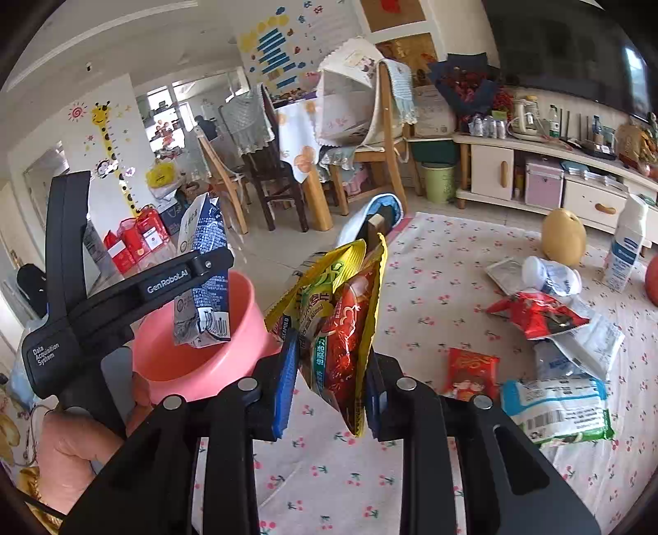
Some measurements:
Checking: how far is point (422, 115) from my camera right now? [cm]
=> Point (422, 115) sits about 125.4 cm away.
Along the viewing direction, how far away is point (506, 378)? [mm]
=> 181 mm or so.
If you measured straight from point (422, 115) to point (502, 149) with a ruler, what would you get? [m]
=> ~0.543 m
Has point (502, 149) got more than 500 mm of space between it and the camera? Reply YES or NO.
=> YES
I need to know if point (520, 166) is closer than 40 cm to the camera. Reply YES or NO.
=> NO
